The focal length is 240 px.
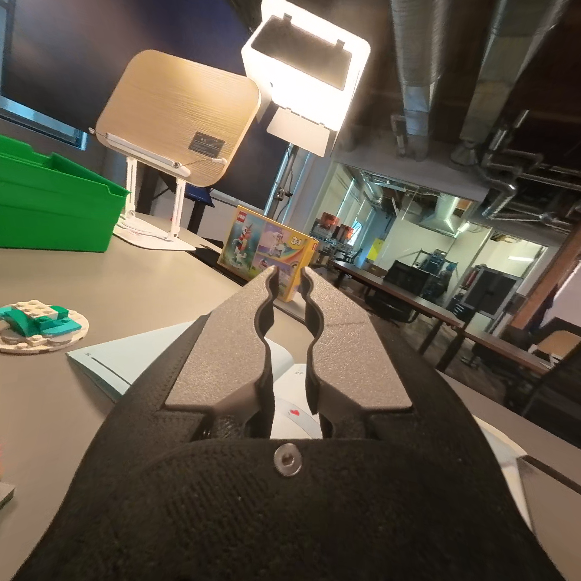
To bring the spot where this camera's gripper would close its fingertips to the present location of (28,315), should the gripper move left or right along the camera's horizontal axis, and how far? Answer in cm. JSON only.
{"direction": "left", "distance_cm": 19.8}

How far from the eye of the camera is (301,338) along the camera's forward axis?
1.250 feet

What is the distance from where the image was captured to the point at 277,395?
21.7 cm

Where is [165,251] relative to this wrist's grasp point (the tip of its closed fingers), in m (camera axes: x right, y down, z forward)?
(-0.263, -0.070, 0.361)

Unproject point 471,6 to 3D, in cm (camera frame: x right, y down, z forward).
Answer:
(161.5, -253.2, 217.4)

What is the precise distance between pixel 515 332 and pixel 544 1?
3834 mm

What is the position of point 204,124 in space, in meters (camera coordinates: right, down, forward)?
(-0.172, -0.332, 0.488)

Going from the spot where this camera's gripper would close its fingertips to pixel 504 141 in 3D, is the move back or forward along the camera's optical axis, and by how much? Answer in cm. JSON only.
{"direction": "forward", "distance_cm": 306.2}

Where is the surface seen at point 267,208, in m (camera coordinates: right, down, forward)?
(-0.467, -1.629, 4.850)

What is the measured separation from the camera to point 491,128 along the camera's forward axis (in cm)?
314.1

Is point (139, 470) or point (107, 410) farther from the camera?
point (107, 410)

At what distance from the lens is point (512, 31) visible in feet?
6.07

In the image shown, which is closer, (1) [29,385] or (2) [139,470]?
(2) [139,470]

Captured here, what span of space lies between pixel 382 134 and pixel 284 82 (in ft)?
16.97

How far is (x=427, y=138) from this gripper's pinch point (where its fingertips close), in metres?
4.53

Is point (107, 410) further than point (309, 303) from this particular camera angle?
Yes

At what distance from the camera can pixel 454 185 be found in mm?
4185

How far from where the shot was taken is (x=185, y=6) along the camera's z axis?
121.9 cm

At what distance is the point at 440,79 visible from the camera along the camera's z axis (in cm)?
269.9

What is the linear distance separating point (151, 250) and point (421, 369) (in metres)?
0.52

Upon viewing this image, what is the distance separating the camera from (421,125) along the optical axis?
330.1cm

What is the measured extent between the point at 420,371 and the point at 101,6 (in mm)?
1732

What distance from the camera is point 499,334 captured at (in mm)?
4071

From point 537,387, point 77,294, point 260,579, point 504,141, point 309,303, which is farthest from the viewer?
point 504,141

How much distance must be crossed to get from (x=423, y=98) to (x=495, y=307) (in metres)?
2.59

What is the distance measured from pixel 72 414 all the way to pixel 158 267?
305mm

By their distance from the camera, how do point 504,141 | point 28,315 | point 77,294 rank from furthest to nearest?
point 504,141
point 77,294
point 28,315
